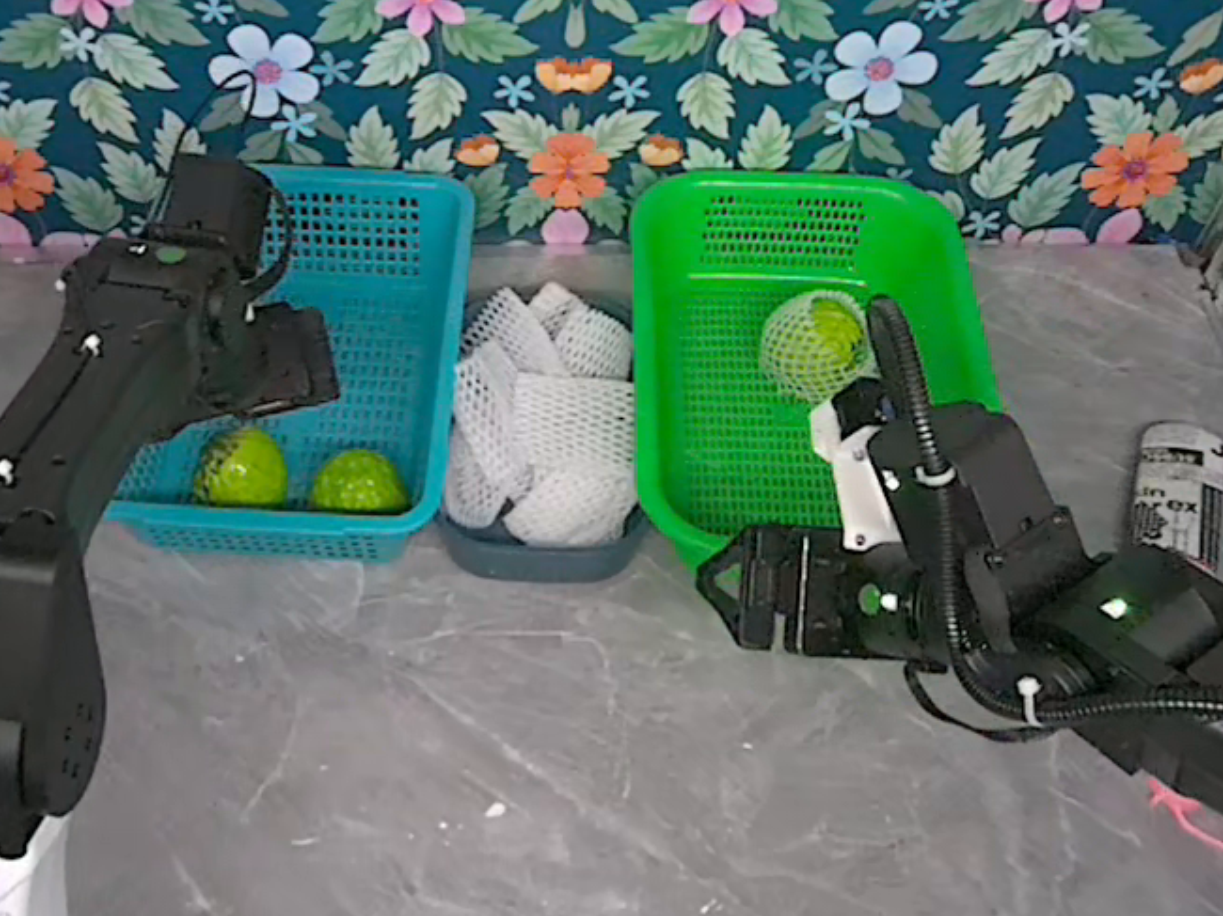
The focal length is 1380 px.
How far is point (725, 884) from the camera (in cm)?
87.8
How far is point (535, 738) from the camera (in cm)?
94.2
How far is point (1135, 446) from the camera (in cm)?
107.8
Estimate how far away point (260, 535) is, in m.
0.99
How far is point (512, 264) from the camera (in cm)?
122.1
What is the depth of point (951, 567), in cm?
60.5
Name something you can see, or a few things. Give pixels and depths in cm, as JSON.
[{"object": "grey bin of nets", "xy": [476, 553], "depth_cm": 101.1}]
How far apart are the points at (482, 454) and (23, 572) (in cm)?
51.3
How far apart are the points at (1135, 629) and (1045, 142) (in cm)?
72.3
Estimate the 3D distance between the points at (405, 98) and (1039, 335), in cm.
57.2
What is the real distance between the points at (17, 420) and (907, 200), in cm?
79.1
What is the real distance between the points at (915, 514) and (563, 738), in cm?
40.4
